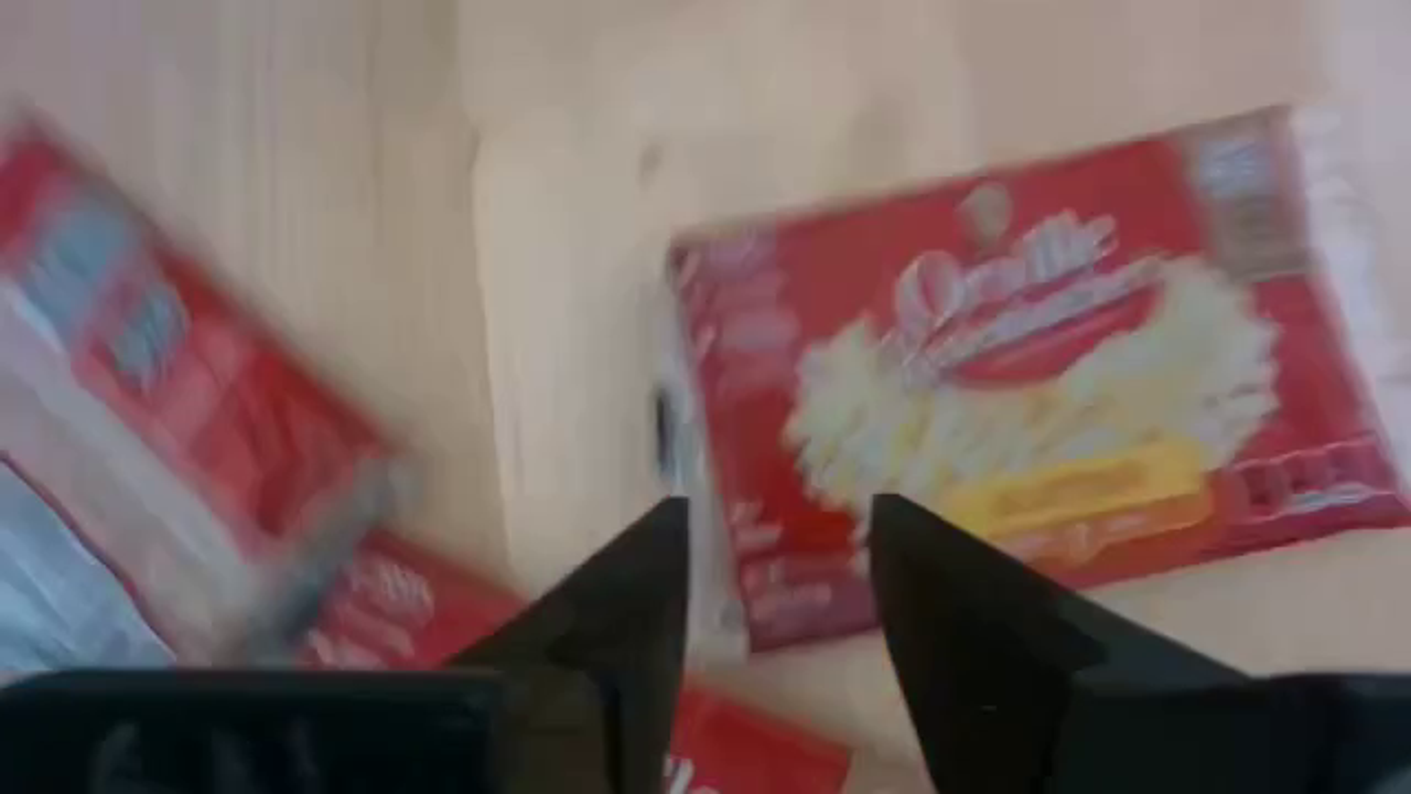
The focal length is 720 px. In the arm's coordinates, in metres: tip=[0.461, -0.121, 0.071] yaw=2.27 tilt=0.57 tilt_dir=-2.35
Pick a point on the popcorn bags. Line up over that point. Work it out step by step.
Popcorn bags: at (1037, 376)
Spot straight below the gripper: (770, 531)
Offset right in the picture ≈ 0.061 m
Offset up in the picture ≈ 0.034 m
Picture right, in the arm's axes = (cos(yaw), sin(yaw)) = (cos(2.27), sin(2.27)) = (-0.644, 0.765)
Picture up, in the arm's axes = (-sin(yaw), cos(yaw)) = (-0.765, -0.644)
Move = offset right × picture right + offset up × picture up = 0.061 × (-0.644, 0.765) + 0.034 × (-0.765, -0.644) = (-0.065, 0.025) m
Target = tip + move = (0.461, -0.121) + (-0.065, 0.025) = (0.396, -0.096) m
Distance to move = √((-0.065)² + 0.025²) = 0.070 m
Already lined up (within 0.02 m)? 0.070 ≥ 0.02, so no
